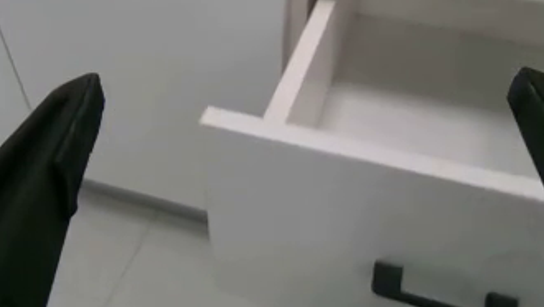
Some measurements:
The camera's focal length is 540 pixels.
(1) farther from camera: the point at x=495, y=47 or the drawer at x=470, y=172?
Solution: The point at x=495, y=47.
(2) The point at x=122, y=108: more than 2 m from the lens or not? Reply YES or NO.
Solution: NO.
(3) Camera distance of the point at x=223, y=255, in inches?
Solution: 18.0 in.
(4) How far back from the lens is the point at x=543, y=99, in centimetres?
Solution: 12.1 cm.
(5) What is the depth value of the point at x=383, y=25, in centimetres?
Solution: 73.2 cm.
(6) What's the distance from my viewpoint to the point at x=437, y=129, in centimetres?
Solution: 61.0 cm.
